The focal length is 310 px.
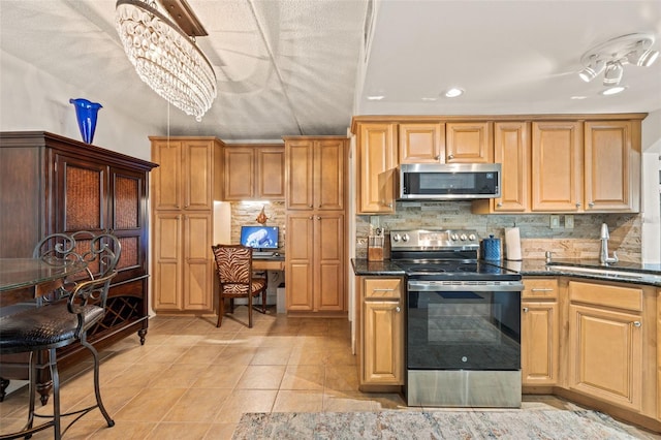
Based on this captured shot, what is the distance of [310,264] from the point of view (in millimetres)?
4047

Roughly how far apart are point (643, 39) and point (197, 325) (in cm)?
444

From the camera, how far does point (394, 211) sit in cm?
266

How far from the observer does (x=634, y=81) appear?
201cm

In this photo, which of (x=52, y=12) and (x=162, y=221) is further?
(x=162, y=221)

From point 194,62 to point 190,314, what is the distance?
11.0ft

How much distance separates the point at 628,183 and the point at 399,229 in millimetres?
1885

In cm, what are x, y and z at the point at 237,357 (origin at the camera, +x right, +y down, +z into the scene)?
(-87, 129, 288)

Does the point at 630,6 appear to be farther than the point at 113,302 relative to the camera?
No

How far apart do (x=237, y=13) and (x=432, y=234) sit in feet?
7.32

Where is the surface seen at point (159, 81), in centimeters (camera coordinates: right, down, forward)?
(-94, -76, 170)

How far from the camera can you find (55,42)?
2.22 m

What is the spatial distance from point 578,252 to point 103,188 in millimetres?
4207

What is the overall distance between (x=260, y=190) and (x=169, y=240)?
1344 mm

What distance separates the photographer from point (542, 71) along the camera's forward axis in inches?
75.3

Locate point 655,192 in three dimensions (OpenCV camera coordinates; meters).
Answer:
(2.69, -0.23, 2.56)

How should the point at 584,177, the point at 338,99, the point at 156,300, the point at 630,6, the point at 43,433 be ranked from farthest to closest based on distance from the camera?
the point at 156,300 → the point at 338,99 → the point at 584,177 → the point at 43,433 → the point at 630,6

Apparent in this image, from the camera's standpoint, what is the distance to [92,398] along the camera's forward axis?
7.38 feet

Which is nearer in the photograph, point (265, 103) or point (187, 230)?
point (265, 103)

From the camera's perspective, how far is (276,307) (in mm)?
4441

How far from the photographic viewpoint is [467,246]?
2.78 meters

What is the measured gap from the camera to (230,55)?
2.32m

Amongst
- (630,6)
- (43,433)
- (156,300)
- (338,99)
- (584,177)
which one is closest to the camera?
(630,6)
